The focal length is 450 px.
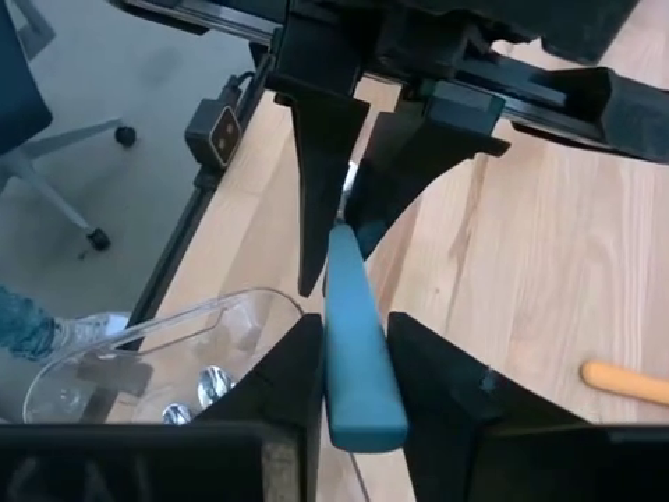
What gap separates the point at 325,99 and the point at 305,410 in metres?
0.10

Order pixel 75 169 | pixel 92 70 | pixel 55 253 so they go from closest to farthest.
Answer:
pixel 55 253 < pixel 75 169 < pixel 92 70

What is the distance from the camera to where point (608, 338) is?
352 millimetres

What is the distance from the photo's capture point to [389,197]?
6.05 inches

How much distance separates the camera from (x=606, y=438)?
1.47 inches

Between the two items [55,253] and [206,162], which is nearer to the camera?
[206,162]

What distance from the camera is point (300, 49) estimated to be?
0.416ft

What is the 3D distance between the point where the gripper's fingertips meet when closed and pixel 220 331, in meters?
0.28

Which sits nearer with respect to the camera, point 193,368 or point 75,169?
point 193,368

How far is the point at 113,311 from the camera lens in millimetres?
1231

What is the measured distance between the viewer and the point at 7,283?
1273mm

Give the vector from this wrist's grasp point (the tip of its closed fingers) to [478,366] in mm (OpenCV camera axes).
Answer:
(20, 0, -32)

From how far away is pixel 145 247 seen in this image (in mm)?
1312

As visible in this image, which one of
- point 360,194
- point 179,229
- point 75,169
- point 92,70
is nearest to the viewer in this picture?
point 360,194

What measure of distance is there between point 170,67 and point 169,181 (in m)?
0.51

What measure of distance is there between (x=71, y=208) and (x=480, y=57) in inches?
54.42

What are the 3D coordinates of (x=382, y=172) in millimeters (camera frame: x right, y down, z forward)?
(16, -26, 151)

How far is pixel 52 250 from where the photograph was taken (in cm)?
131.6

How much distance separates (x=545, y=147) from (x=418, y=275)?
175 millimetres

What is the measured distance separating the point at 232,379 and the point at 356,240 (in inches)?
9.26

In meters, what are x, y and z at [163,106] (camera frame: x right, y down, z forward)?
(-0.598, -0.505, 1.540)

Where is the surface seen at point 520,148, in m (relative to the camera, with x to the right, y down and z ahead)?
(0.171, -0.095, 0.425)

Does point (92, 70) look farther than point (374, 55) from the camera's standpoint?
Yes

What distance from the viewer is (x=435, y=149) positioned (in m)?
0.14

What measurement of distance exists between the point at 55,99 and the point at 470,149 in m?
1.86

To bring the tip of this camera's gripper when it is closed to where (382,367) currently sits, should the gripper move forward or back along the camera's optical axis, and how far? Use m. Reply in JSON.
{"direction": "back", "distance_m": 0.021}

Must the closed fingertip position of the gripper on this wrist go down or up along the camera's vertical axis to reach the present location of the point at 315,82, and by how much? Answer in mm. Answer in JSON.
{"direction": "up", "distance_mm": 67}
